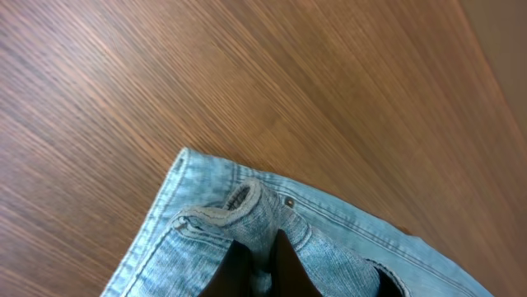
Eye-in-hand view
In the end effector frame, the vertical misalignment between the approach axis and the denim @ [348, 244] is 0.124 m down.
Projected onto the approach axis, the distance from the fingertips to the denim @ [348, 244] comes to 0.121 m.
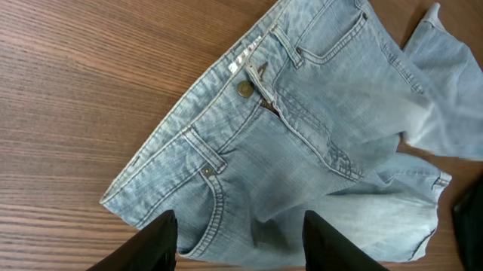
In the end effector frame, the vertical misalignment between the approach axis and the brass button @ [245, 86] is 0.008 m up.
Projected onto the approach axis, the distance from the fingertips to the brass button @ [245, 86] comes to 0.171 m.
